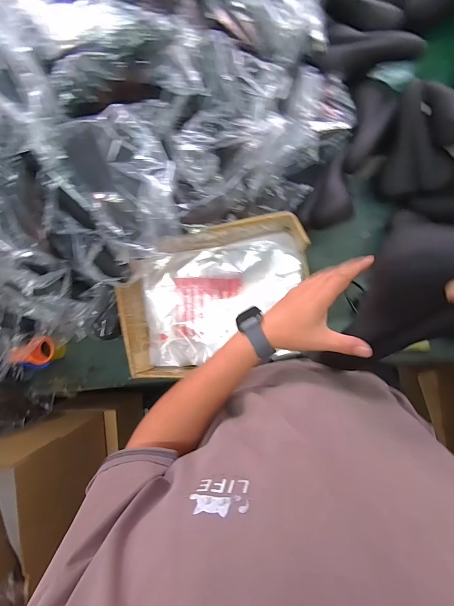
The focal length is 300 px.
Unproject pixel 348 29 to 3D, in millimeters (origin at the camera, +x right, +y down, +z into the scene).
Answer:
(320, -719, 786)

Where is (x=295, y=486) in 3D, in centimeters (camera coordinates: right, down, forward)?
(5.4, 14.4, 23.5)

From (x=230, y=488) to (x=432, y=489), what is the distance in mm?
160

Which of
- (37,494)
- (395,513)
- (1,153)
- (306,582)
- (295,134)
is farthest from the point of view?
(37,494)

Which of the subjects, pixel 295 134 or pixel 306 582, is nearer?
pixel 306 582

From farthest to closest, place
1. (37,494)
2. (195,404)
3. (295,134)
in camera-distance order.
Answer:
(37,494), (295,134), (195,404)

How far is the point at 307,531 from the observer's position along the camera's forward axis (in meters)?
0.200

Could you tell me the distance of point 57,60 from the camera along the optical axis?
1.708 ft

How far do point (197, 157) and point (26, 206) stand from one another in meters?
0.344

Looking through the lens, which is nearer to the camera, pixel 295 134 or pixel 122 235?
pixel 122 235

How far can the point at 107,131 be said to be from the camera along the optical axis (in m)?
0.509

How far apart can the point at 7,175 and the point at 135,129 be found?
258 millimetres

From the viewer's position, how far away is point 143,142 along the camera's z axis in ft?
1.651

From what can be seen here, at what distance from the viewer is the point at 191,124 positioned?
551 millimetres

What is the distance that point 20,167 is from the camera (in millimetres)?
545

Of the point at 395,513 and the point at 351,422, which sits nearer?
the point at 395,513

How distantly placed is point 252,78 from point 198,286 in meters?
0.461

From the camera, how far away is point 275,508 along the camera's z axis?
0.713 feet

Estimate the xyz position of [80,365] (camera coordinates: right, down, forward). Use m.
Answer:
(-0.446, 0.191, 0.910)

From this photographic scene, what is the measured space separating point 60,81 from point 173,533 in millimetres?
673

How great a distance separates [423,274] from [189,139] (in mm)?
449

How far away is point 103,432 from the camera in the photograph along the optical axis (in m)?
0.986

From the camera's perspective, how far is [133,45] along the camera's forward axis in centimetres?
52.1
